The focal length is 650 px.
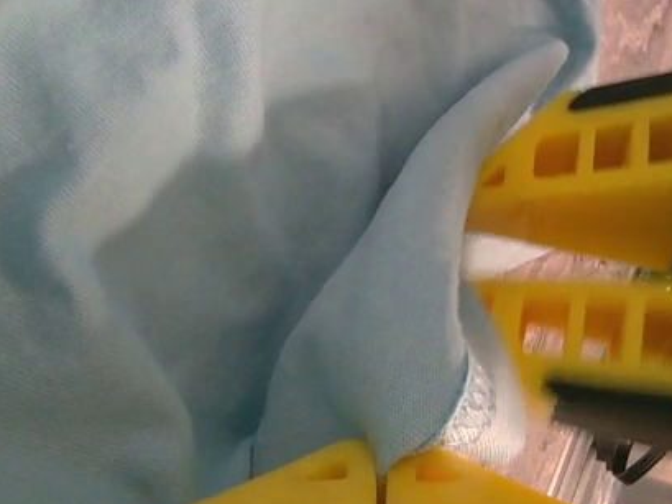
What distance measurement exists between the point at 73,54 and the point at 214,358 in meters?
0.053

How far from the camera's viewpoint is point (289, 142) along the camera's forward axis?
12.0cm

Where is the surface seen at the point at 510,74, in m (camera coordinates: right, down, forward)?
(0.046, -0.046, 0.165)

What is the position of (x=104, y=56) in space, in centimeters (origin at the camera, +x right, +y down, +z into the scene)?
(-3.1, -2.7, 8.8)

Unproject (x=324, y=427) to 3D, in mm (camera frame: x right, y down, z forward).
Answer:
(-2, 27, 100)

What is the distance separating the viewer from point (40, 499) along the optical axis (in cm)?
8.7

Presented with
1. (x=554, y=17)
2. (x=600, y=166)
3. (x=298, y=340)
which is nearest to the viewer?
(x=298, y=340)

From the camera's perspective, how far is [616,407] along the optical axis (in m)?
0.111

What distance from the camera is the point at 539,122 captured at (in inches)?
5.46

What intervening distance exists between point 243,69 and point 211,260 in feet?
0.105

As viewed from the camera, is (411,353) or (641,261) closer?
(411,353)

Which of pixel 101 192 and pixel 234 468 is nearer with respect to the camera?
pixel 101 192

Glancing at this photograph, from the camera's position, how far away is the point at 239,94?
0.354 ft

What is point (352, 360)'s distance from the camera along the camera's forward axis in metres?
0.097

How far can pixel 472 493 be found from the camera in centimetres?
7.3

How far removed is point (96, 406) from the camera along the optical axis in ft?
0.303

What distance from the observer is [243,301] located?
4.53 inches

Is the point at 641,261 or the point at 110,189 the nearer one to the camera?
the point at 110,189

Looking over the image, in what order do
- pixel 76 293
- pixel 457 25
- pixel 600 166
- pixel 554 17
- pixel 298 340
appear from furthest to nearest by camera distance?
pixel 554 17, pixel 457 25, pixel 600 166, pixel 298 340, pixel 76 293

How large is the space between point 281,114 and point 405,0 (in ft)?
0.161

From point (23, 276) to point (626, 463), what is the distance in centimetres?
39.1

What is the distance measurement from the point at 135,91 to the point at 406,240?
47 millimetres
